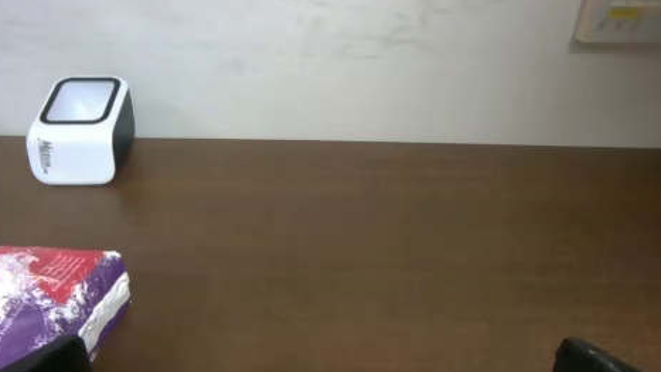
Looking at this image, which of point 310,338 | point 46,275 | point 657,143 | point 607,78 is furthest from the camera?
point 657,143

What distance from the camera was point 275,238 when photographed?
42.8cm

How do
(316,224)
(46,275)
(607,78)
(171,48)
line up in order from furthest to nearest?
(607,78), (171,48), (316,224), (46,275)

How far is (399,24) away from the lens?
571mm

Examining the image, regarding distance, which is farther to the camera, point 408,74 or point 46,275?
point 408,74

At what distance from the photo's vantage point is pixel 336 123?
626 mm

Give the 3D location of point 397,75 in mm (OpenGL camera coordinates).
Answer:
(86, 143, -600)

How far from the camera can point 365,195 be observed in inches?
19.94

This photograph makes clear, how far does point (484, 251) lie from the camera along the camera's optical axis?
424 millimetres

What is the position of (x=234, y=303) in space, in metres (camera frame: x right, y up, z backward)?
(-0.074, -0.090, -0.349)

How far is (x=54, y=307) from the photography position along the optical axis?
25.7 cm

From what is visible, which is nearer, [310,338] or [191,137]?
[310,338]

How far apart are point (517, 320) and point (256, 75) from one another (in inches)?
16.42

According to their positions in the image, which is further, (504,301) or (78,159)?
(78,159)

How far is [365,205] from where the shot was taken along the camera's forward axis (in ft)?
1.600

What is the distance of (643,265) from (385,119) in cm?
33.6

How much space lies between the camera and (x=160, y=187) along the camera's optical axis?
1.655 feet

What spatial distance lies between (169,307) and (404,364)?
17.8 centimetres

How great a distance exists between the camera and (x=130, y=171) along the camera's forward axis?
0.536m

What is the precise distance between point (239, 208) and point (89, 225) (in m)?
0.145

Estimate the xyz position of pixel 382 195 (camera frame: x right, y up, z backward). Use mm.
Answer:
(57, -11, -508)

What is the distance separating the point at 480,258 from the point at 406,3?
0.322 m

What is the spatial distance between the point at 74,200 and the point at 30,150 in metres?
0.071
